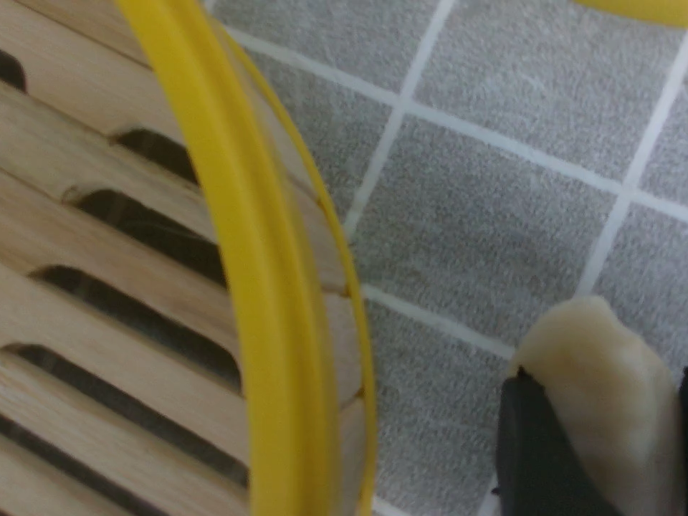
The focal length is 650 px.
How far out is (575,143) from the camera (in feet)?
0.45

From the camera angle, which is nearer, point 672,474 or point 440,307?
point 672,474

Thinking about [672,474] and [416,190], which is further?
[416,190]

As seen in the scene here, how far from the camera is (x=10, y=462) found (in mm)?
117

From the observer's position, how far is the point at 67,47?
0.13m

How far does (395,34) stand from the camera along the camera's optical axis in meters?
0.15

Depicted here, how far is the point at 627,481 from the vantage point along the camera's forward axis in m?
0.10

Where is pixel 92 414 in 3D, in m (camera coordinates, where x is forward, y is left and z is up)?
(0.116, 0.045, -0.028)

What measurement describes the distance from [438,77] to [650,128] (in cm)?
4.5

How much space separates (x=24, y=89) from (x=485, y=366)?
0.11 meters

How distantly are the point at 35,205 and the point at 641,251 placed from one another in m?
0.12

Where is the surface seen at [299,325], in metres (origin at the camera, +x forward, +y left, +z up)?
(0.076, 0.005, -0.008)

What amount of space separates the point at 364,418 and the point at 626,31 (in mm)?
99

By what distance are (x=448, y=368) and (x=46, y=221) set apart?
83mm

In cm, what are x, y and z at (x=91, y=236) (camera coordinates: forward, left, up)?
(12.1, 4.7, 0.4)

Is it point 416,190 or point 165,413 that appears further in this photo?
point 416,190

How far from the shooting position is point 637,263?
0.13 m

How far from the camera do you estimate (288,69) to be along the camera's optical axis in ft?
0.48

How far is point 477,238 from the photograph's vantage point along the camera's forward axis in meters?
0.14

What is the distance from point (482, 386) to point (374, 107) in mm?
65

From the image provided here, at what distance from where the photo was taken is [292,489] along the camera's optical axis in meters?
0.07
